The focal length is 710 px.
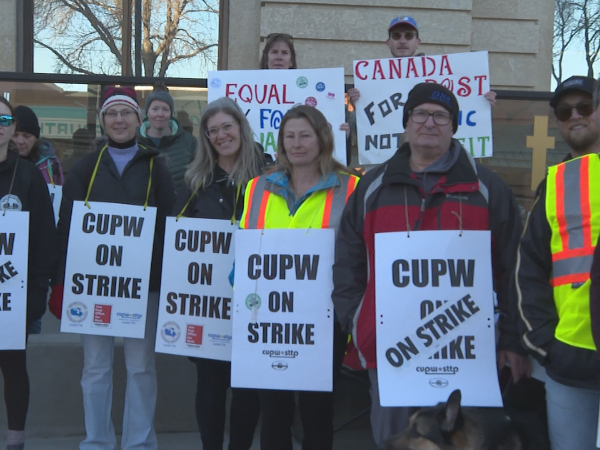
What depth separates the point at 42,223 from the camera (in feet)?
13.7

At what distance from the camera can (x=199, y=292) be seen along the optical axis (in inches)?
158

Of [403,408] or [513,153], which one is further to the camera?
[513,153]

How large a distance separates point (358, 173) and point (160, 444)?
2407mm

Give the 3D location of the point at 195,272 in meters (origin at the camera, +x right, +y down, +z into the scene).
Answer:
(-0.59, 0.27, 4.01)

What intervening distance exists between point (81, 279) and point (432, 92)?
2.31 meters

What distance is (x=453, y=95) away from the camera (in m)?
3.15

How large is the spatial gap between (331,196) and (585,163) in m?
1.27

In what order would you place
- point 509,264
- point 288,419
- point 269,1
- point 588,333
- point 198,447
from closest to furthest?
point 588,333, point 509,264, point 288,419, point 198,447, point 269,1

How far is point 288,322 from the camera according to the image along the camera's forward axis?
3.48 metres

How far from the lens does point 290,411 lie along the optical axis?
3668mm

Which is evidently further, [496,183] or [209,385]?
[209,385]

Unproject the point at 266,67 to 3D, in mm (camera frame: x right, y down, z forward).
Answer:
(-261, -1209, 5475)

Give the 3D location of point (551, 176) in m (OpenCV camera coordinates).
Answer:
(0.97, -0.19, 2.76)

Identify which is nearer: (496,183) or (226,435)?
(496,183)

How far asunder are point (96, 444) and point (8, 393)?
60 cm

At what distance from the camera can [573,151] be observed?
351 centimetres

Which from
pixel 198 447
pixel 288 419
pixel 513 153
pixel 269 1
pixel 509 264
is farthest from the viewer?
pixel 269 1

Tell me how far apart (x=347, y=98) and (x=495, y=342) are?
3.17 metres

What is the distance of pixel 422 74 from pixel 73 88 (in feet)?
9.80

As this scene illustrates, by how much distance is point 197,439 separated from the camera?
5.01 m

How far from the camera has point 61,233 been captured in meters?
4.27

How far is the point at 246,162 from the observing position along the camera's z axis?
4.02 m
